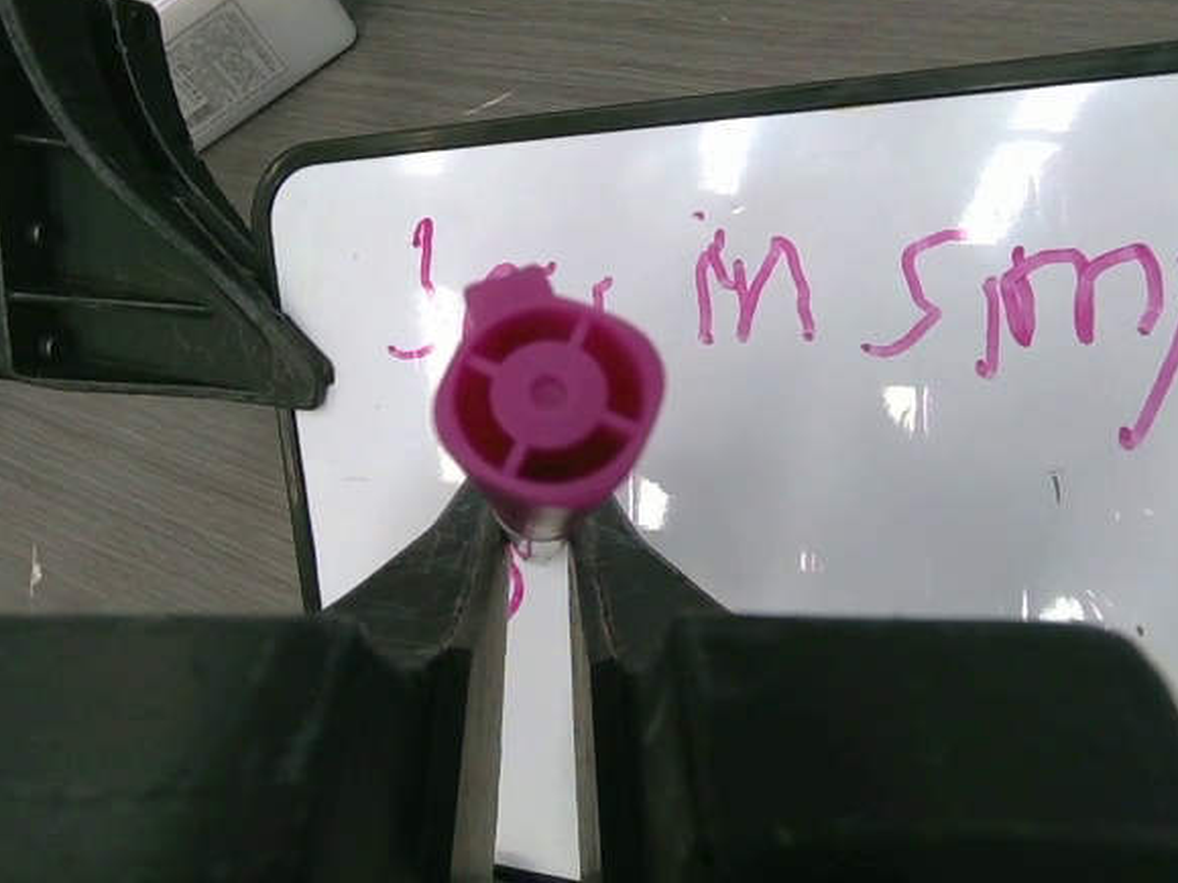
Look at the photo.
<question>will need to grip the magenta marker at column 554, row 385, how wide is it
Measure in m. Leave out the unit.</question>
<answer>0.016</answer>
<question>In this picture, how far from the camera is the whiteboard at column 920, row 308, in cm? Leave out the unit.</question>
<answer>16.3</answer>
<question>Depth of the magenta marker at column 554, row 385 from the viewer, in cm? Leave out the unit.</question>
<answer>6.1</answer>
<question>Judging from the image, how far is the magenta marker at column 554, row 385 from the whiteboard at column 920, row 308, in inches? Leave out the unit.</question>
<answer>5.0</answer>
